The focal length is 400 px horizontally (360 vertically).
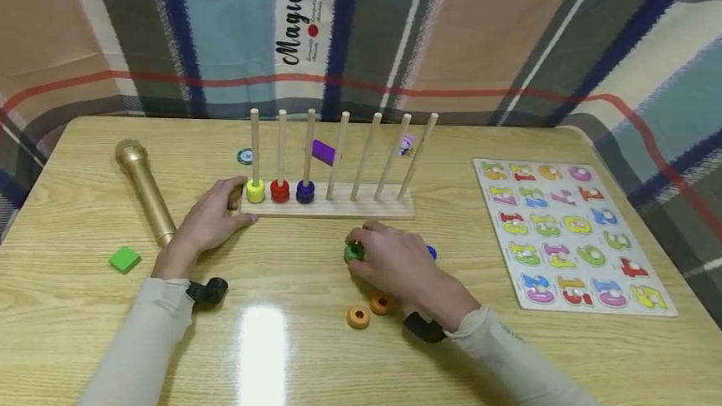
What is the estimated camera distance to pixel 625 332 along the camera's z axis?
59.2 cm

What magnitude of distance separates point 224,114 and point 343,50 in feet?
0.86

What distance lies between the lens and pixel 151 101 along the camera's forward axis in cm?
67.7

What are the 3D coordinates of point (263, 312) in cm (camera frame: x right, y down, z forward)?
(-13.0, 16.0, 52.6)

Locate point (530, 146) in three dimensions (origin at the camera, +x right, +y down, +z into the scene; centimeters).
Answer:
(31.6, -12.0, 78.7)

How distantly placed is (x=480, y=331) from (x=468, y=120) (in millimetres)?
484

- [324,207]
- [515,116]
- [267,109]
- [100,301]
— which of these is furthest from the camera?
[515,116]

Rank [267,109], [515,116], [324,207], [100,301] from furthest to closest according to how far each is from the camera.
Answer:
[515,116], [267,109], [324,207], [100,301]

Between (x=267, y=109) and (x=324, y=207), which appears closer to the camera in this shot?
(x=324, y=207)

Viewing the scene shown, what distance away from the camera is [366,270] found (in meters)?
0.52

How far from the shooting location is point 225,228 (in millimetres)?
530

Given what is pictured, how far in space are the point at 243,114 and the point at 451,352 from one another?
55.0 cm

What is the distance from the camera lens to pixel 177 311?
0.44 m

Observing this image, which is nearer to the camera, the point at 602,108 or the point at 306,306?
the point at 306,306

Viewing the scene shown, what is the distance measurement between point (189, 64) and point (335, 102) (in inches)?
10.69

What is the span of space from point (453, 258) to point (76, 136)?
26.31 inches

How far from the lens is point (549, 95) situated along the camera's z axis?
733 millimetres

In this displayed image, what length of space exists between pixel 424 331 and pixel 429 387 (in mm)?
76

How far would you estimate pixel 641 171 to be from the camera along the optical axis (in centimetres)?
70.2

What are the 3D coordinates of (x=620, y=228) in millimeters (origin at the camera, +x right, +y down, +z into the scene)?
(399, 41, 686)

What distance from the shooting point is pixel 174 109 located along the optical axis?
2.292 ft

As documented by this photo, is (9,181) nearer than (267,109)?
Yes

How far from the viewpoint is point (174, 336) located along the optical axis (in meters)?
0.44
